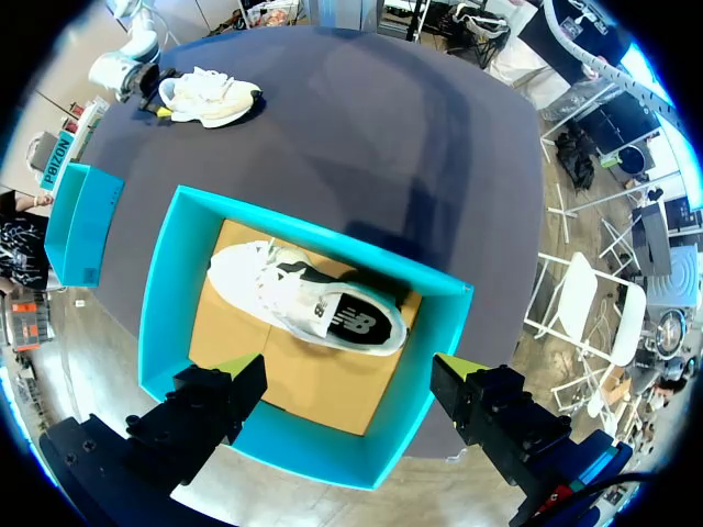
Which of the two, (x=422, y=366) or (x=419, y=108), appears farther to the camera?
(x=419, y=108)

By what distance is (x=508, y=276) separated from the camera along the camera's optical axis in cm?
36.5

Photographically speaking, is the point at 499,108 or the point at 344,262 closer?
the point at 344,262

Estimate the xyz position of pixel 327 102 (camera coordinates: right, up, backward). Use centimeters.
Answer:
(-4.4, 33.5, -37.9)

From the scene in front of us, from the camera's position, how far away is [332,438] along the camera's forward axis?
305 millimetres

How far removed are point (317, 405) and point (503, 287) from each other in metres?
0.39

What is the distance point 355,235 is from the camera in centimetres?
36.3

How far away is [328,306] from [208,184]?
34.2 centimetres

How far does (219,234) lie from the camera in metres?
0.35

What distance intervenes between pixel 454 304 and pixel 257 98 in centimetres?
49.4

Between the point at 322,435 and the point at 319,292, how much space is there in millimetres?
250

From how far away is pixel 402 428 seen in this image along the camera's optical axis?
22.9cm

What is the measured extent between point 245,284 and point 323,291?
0.345 feet

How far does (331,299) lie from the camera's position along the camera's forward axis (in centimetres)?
25.4

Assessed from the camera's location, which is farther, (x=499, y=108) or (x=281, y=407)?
(x=499, y=108)

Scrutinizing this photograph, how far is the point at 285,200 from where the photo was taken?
36.5 cm

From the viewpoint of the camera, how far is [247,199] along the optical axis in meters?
0.36

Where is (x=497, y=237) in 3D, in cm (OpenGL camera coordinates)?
(27.5, 5.8, -36.9)

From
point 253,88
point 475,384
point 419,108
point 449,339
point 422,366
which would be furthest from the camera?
point 419,108

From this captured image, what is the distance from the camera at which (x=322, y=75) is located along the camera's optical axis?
1.262 feet

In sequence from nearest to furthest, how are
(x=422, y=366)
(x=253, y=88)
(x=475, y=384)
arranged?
1. (x=475, y=384)
2. (x=422, y=366)
3. (x=253, y=88)

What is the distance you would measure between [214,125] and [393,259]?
45.8 cm

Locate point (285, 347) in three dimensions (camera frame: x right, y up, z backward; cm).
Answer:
(-10.3, -12.6, -34.6)
